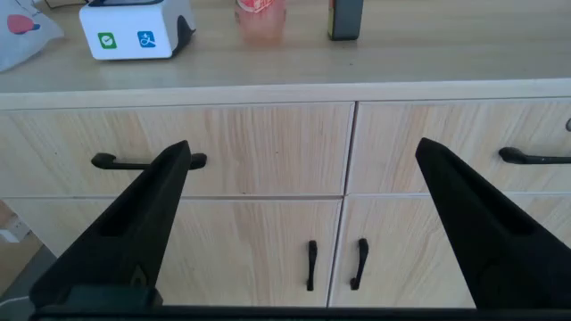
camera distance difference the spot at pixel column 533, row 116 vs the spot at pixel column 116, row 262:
25 centimetres.
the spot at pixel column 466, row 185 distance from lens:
9 centimetres.
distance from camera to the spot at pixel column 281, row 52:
36 centimetres.
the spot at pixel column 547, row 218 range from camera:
44 centimetres.
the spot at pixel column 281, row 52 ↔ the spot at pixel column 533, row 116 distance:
29 centimetres.
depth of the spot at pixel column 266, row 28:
36 centimetres.
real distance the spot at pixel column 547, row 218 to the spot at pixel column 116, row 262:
58 centimetres.
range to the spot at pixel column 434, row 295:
59 centimetres.
